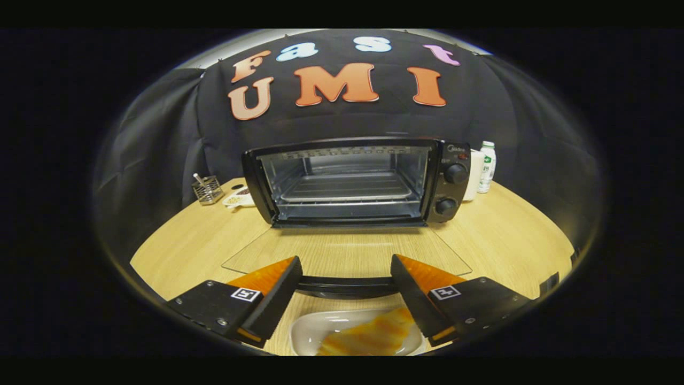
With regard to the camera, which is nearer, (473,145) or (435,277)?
(435,277)

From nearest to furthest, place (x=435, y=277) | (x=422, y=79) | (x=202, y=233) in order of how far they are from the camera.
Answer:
1. (x=435, y=277)
2. (x=202, y=233)
3. (x=422, y=79)

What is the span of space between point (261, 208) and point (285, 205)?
4.8cm

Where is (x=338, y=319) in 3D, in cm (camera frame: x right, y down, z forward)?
(-0.8, 14.6, 14.3)

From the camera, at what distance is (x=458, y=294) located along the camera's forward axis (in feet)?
0.213

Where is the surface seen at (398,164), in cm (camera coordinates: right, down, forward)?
(12.5, -9.5, 39.6)

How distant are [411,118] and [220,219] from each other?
88.0 cm

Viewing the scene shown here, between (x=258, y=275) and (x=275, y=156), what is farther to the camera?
(x=275, y=156)

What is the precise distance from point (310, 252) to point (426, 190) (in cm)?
20.9

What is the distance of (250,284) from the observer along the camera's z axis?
0.295ft

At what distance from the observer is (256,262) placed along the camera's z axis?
24.1 cm

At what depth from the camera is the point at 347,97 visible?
687mm

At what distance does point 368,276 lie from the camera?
0.208m

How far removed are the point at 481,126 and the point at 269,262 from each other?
3.467ft

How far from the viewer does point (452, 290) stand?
7.1 cm

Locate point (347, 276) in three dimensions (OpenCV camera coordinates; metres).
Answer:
(0.002, 0.117, 0.212)

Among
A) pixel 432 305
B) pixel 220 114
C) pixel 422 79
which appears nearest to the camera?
pixel 432 305

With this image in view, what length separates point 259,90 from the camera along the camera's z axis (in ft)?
2.245

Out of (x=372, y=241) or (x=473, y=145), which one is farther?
(x=473, y=145)

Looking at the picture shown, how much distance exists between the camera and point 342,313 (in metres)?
0.150

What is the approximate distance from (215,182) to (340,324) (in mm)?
659

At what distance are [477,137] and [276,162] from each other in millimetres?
932

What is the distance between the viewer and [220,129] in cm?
83.5
